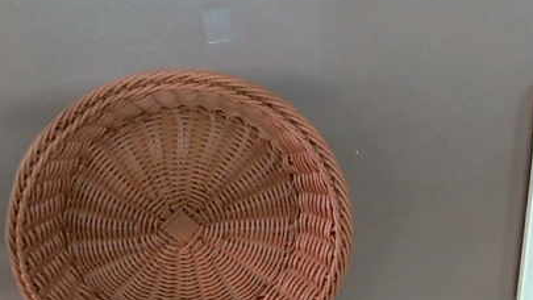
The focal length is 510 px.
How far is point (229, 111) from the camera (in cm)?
43.7
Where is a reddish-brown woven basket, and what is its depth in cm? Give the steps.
Position in the image: (180, 220)
Edges: (7, 228), (352, 228)
Apparent size = 352 - 7 = 345 px
Real size ~ 29.1 cm
Distance = focal length * real size / apparent size = 510 * 29.1 / 345 = 43.0 cm
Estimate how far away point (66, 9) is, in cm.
43.5
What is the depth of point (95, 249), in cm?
47.6
